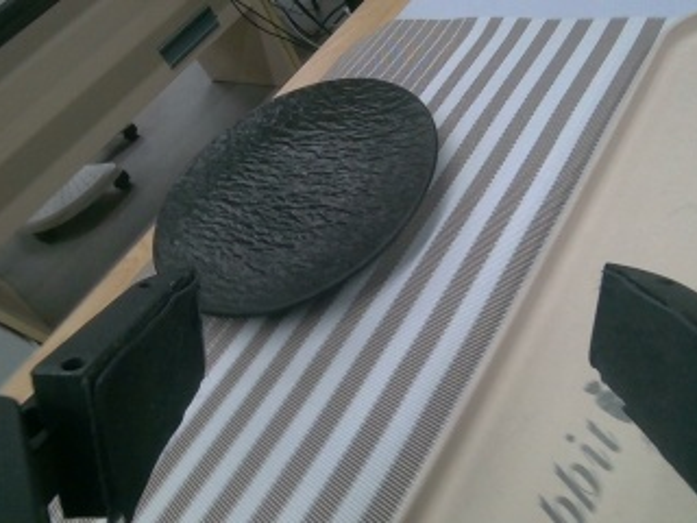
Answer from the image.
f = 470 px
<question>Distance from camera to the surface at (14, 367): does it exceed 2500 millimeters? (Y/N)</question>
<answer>N</answer>
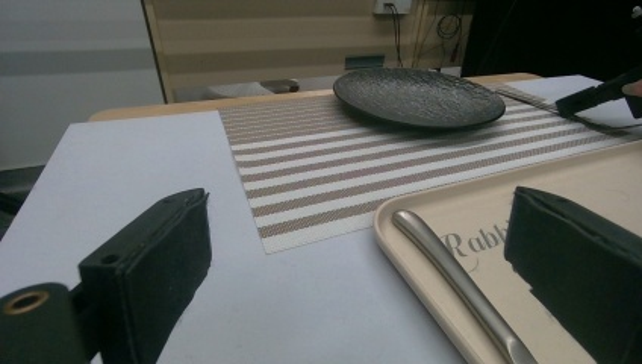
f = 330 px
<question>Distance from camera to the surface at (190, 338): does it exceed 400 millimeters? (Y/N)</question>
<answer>N</answer>
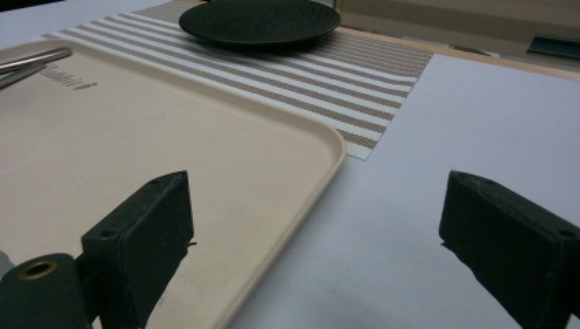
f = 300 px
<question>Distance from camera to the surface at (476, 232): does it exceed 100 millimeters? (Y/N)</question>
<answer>N</answer>
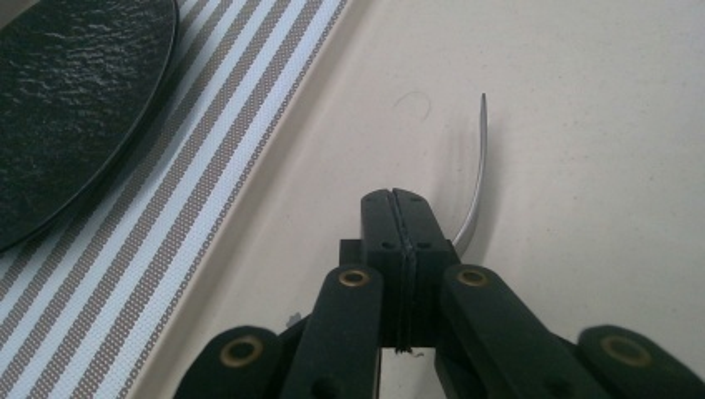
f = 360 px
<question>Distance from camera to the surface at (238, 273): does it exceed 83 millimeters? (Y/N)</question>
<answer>Y</answer>
